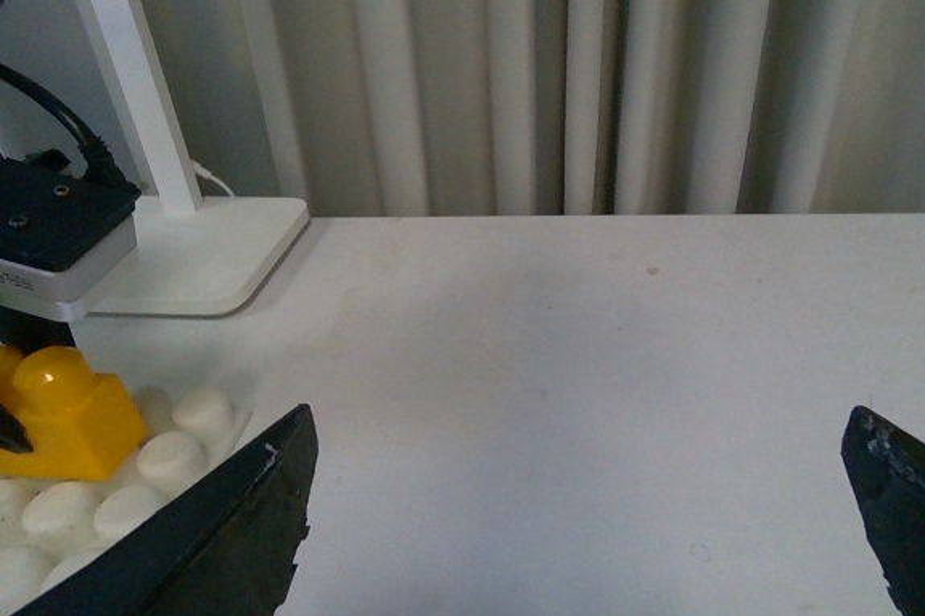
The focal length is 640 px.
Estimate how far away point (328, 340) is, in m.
0.410
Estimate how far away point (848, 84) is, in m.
0.518
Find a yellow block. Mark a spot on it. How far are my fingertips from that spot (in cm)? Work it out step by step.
Where the fingertips would meet: pixel (565, 421), depth ≈ 10.0 cm
Yellow block: pixel (65, 406), depth ≈ 26.0 cm
Forward = object depth - fingertip depth = 26.0 - 10.0 = 16.0 cm
Right of the fingertips ≈ -19.3 cm
Down from the fingertips ≈ 3.0 cm
Distance = √(forward² + right² + down²) = √(16.0² + (-19.3)² + 3.0²) = 25.2 cm
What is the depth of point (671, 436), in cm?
33.8
